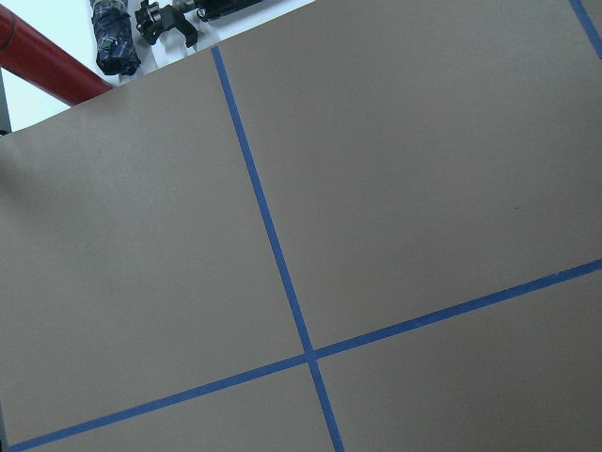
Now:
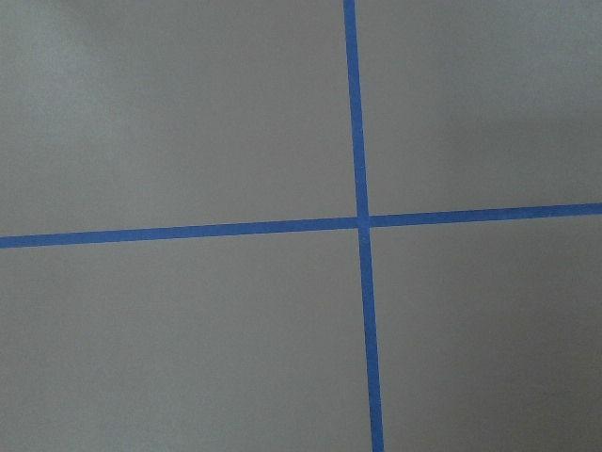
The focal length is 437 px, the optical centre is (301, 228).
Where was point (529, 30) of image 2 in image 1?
[397, 171]
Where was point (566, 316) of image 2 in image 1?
[493, 396]
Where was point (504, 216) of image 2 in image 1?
[418, 324]
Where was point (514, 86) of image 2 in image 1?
[397, 217]
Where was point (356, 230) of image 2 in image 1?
[306, 364]
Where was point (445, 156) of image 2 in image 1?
[359, 288]
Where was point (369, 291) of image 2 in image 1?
[329, 411]
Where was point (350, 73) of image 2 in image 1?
[271, 243]
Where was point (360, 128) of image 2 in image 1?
[289, 283]
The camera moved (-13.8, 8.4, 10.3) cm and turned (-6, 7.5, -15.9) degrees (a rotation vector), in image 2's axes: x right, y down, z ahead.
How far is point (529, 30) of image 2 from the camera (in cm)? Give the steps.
In image 1: (397, 171)
Lens distortion: small
With the camera's turn undone = (397, 171) rotated by (6, -7.5, 15.9) degrees = (358, 147)
Disparity in x = 358 − 529 = -171 px
Pixels from centre = 358 − 301 = 57 px
Depth = (focal length × move right − pixels from centre × move ahead) ÷ disparity = (437 × (-13.8) − 57 × 10.3) ÷ (-171) = (-6030.6 − 587.1) ÷ (-171) = -6617.7 ÷ (-171) = 38.7 cm
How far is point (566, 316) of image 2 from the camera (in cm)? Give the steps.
In image 1: (493, 396)
Lens distortion: small
With the camera's turn undone = (493, 396) rotated by (6, -7.5, 15.9) degrees = (381, 375)
Disparity in x = 381 − 566 = -185 px
Pixels from centre = 381 − 301 = 80 px
Depth = (focal length × move right − pixels from centre × move ahead) ÷ disparity = (437 × (-13.8) − 80 × 10.3) ÷ (-185) = (-6030.6 − 824) ÷ (-185) = -6854.6 ÷ (-185) = 37.1 cm
